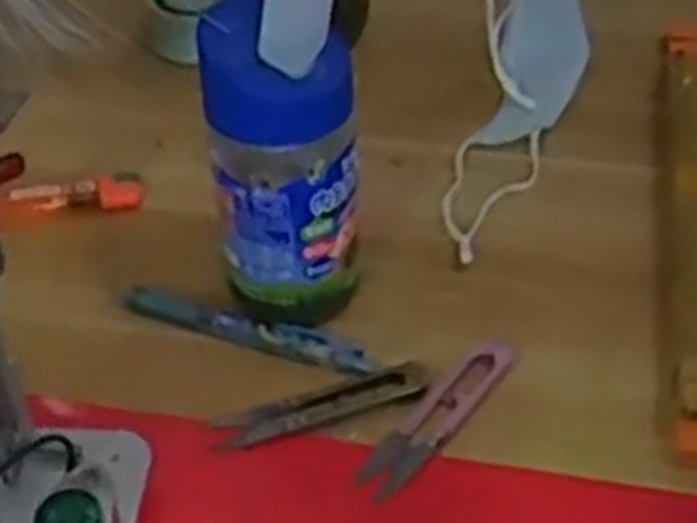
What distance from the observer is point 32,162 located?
69.1 cm

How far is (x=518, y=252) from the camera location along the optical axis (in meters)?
0.618

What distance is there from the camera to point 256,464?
527mm

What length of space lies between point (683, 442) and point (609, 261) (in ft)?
0.406

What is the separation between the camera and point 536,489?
51.5 cm

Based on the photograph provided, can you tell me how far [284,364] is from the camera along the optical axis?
575 mm

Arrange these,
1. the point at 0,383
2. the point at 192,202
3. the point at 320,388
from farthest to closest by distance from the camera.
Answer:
the point at 192,202 → the point at 320,388 → the point at 0,383

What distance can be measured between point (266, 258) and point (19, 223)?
0.550 feet

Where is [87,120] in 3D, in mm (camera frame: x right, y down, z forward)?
(-151, -82, 716)

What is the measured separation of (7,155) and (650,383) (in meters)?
0.371

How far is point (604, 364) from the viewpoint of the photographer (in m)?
0.565

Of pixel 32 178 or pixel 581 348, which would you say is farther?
pixel 32 178

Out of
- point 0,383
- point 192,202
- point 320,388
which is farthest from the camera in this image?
point 192,202

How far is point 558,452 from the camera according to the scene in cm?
52.6

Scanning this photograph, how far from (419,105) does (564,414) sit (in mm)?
250

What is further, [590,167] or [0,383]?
[590,167]

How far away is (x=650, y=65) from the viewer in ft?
2.389

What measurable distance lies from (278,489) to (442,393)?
0.088m

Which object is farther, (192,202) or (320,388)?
(192,202)

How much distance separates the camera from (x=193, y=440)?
534mm

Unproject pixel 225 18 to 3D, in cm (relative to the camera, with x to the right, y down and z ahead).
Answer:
(-5.2, -10.3, 52.2)

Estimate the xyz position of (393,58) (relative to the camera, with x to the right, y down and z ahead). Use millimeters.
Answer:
(28, -125, 749)
